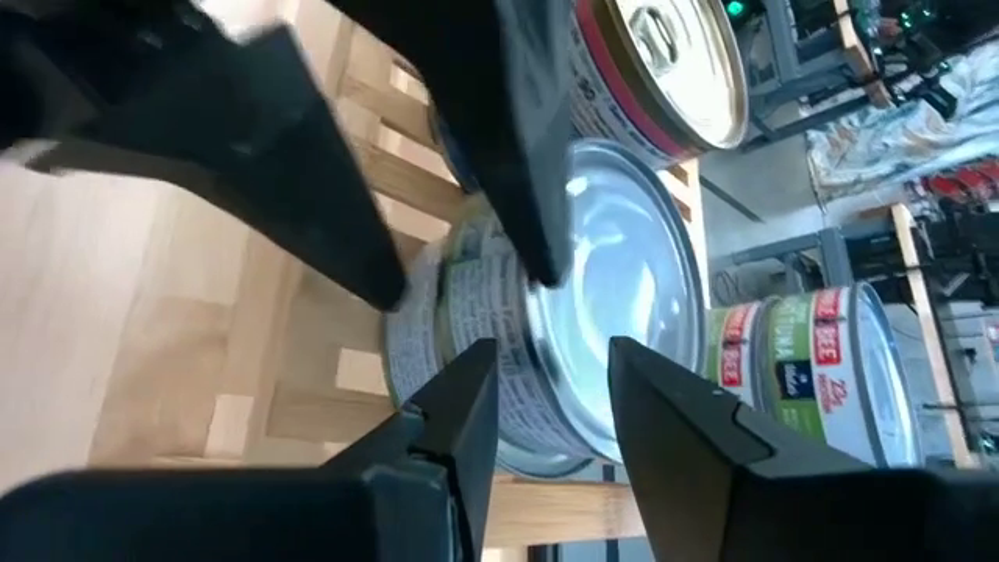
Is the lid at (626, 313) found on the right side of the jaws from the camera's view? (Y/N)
Y
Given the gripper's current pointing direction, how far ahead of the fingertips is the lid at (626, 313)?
2.9 centimetres
